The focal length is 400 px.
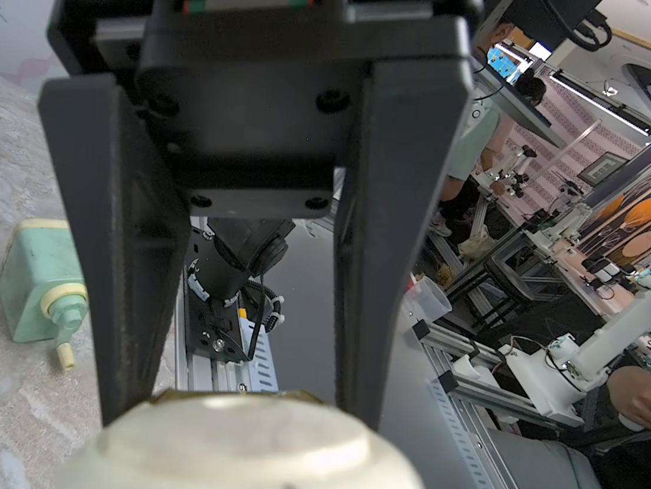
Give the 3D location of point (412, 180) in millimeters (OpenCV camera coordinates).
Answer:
(16, -12, 88)

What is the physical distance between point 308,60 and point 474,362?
0.941 meters

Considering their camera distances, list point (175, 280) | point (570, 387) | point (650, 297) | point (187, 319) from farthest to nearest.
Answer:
point (570, 387), point (650, 297), point (187, 319), point (175, 280)

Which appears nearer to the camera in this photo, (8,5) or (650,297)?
(8,5)

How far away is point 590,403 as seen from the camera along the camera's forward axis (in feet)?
3.448

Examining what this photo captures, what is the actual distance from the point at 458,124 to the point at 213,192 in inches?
2.78

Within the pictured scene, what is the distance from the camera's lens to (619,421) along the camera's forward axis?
1.029 meters

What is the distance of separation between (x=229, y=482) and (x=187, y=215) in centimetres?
9.6

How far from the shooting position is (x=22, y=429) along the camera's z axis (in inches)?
9.44

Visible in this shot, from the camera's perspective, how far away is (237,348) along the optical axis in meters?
0.433

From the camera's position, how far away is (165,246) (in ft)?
0.392

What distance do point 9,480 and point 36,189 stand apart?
0.297m

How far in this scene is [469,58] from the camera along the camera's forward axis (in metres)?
0.090

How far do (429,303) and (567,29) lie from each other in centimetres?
49.6

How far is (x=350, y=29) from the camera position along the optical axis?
8.8 centimetres

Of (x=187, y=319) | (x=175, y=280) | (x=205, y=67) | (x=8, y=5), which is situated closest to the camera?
(x=205, y=67)

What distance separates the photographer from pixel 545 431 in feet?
3.675

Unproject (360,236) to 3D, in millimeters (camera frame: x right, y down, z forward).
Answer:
(6, -1, 88)

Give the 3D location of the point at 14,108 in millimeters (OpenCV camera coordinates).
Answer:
(-404, -169, 456)

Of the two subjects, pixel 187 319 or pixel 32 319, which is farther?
pixel 187 319

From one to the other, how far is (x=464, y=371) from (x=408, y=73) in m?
0.815

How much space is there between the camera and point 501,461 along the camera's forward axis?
0.711 m
